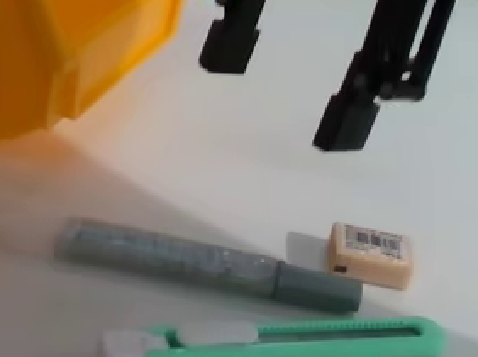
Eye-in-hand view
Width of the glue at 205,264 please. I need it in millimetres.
16 millimetres
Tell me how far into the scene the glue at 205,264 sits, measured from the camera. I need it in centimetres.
37.5 centimetres
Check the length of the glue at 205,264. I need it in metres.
0.112 metres
